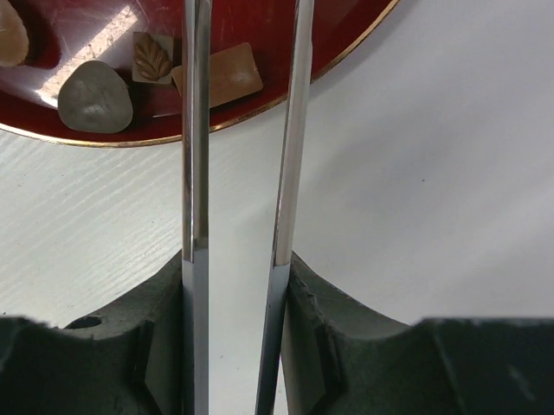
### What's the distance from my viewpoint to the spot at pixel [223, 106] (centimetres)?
Around 16.9 cm.

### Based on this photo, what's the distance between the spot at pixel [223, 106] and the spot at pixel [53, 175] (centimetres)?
Around 10.0 cm.

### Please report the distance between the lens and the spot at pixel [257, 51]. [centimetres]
Around 17.4 cm.

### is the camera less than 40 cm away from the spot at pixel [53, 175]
Yep.

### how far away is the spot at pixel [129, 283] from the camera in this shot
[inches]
Around 8.2 in.

